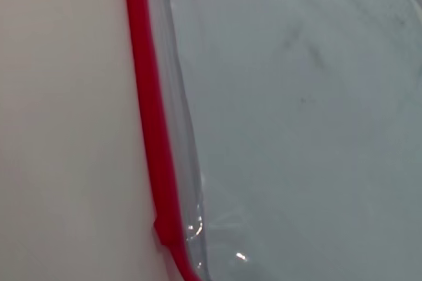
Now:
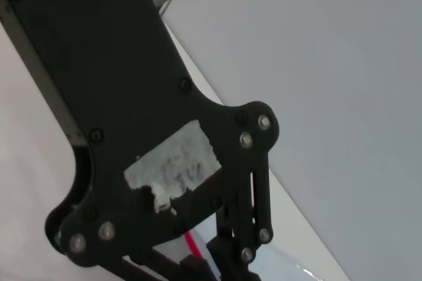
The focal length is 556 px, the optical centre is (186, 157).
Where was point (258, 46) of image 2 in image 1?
out of view
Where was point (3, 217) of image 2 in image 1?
out of view
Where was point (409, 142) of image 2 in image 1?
out of view
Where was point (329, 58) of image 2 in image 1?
out of view
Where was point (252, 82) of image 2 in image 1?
out of view
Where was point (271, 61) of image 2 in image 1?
out of view
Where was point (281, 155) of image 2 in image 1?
out of view
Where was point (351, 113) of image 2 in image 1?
out of view
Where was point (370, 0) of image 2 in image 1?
out of view
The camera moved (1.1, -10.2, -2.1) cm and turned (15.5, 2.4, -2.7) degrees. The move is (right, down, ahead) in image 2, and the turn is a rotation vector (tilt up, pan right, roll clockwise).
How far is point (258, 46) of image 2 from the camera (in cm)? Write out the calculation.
Same point in image 1: out of view, so can't triangulate
Depth by eye ≈ 50.5 cm
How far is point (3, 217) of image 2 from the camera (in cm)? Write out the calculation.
Same point in image 1: out of view, so can't triangulate
Depth by eye ≈ 30.5 cm
